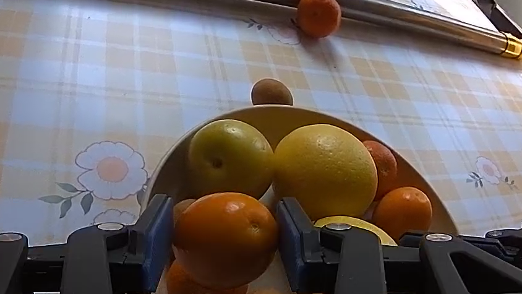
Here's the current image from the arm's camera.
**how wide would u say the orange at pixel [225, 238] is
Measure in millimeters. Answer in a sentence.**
The real width of the orange at pixel [225, 238] is roughly 31 mm.

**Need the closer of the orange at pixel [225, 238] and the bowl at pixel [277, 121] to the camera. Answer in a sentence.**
For the orange at pixel [225, 238] versus the bowl at pixel [277, 121], closer to the camera is the orange.

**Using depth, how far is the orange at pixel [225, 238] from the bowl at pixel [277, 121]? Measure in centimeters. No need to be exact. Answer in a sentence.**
In the real scene, the orange at pixel [225, 238] and the bowl at pixel [277, 121] are separated by 16 cm, point to point.

